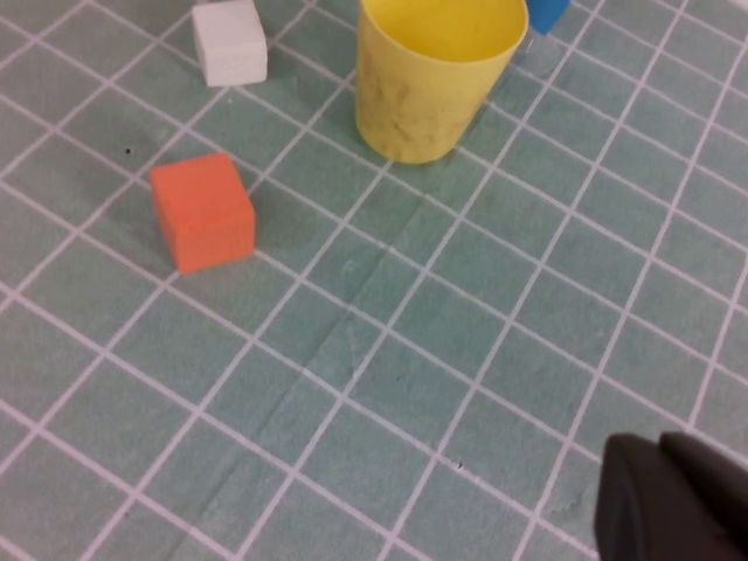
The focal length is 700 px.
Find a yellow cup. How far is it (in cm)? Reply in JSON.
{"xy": [435, 76], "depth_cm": 31.7}
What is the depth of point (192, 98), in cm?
38.3
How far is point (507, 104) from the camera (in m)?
0.429
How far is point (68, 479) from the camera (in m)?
0.283
